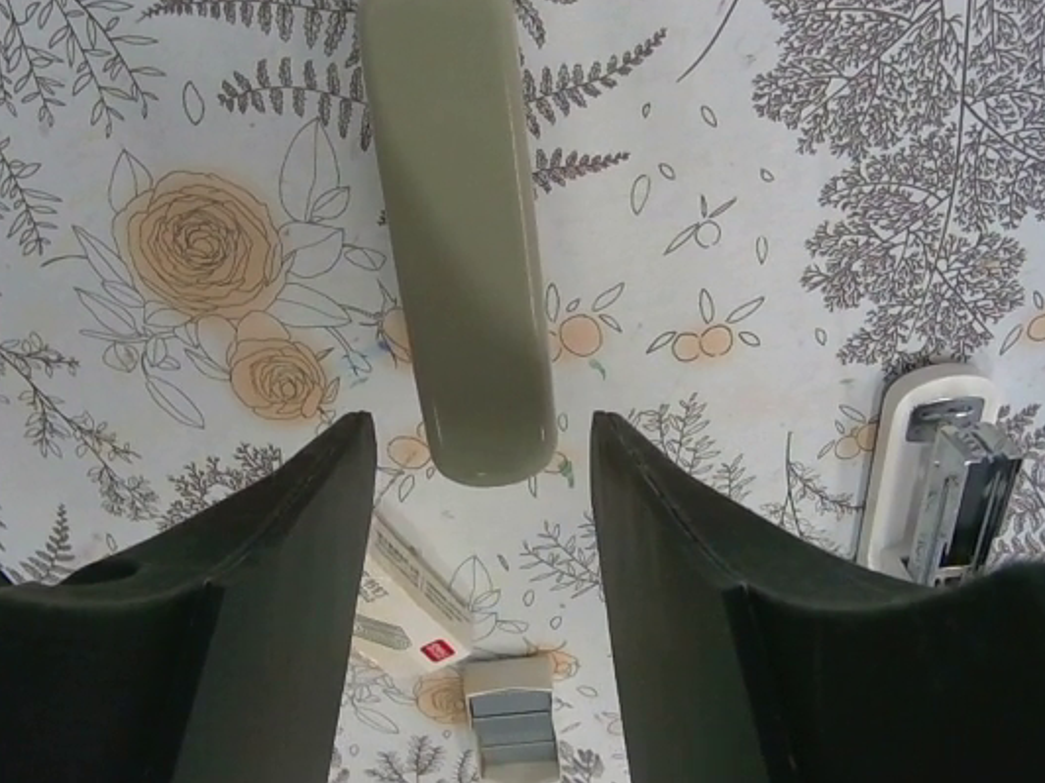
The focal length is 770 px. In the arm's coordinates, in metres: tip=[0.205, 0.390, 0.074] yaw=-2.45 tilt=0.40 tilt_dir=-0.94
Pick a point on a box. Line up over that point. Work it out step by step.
Box: pixel (413, 628)
Where the gripper would land: (481, 385)
Gap right in the picture ≈ -0.022 m
Gap up in the picture ≈ -0.103 m
Picture right, in the arm's axes = (cos(yaw), sin(yaw)) = (cos(-2.45), sin(-2.45)) = (-0.770, -0.638)
Picture up, in the arm's axes = (-sin(yaw), cos(yaw)) = (0.638, -0.770)
Move = gap right × picture right + gap up × picture up = -0.022 × (-0.770, -0.638) + (-0.103) × (0.638, -0.770) = (-0.049, 0.093) m
New position = tip + move = (0.205, 0.390) + (-0.049, 0.093) = (0.156, 0.483) m
Distance to move = √((-0.049)² + 0.093²) = 0.105 m
Lined up already (within 0.02 m)? 0.105 ≥ 0.02, so no
